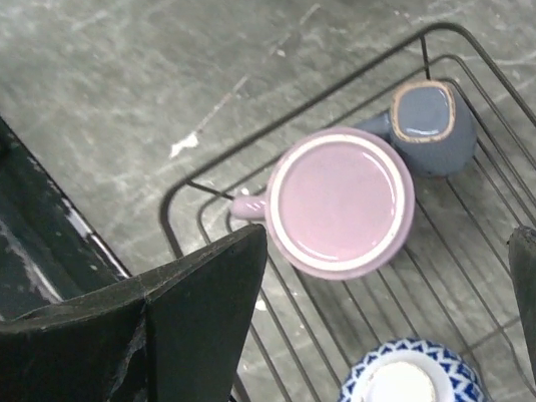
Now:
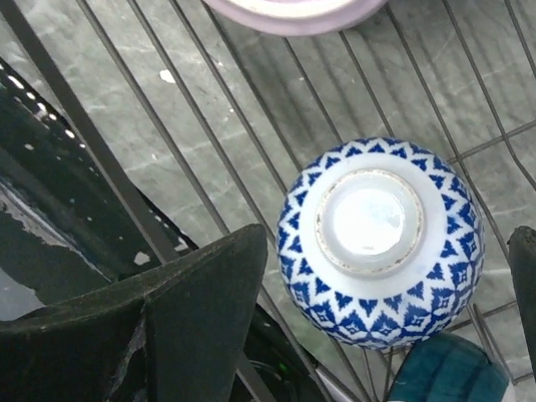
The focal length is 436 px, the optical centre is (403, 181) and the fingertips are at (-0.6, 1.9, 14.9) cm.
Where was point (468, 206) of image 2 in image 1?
[471, 385]
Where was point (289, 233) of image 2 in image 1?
out of view
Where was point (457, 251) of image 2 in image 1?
out of view
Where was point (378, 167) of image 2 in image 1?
[402, 360]
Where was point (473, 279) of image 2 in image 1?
out of view
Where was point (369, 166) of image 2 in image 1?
[396, 360]
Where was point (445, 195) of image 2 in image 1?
[452, 378]
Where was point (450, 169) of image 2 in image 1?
[457, 358]
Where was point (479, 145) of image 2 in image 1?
[483, 337]
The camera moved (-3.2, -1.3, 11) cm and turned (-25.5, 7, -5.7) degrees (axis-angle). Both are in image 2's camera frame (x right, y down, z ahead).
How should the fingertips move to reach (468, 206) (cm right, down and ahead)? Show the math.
In image 1: (471, 385)
Lens distortion: small
Corrected for the turn = (471, 385) rotated by (25.5, -7, 5.7) degrees = (403, 180)
Parallax in x = 403 - 468 = -65 px
Pixels from centre = 403 - 403 = 0 px
Depth = (focal length × move right - pixels from centre × move ahead) / parallax = (436 × (-3.2) - 0 × 11) / (-65) = (-1395.2 - 0) / (-65) = -1395.2 / (-65) = 21.5 cm
Right of the camera = (x - centre x) × depth / focal length = (468 - 403) × 21.5 / 436 = 3.2 cm
Down from the camera = (y - centre y) × depth / focal length = (206 - 181) × 21.5 / 436 = 1.2 cm
Offset = (right, down, depth) - fingertips = (3.2, 1.2, 21.5) - (-0.6, 1.9, 14.9) = (3.8, -0.7, 6.6) cm
Between the fingers? no
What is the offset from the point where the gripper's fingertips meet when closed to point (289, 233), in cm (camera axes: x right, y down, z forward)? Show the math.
In image 1: out of view, so can't triangulate
Depth by eye ≈ 21.1 cm
Right of the camera = (x - centre x) × depth / focal length = (289 - 403) × 21.1 / 436 = -5.5 cm
Down from the camera = (y - centre y) × depth / focal length = (233 - 181) × 21.1 / 436 = 2.5 cm
Offset = (right, down, depth) - fingertips = (-5.5, 2.5, 21.1) - (-0.6, 1.9, 14.9) = (-4.9, 0.6, 6.2) cm
Between the fingers? no
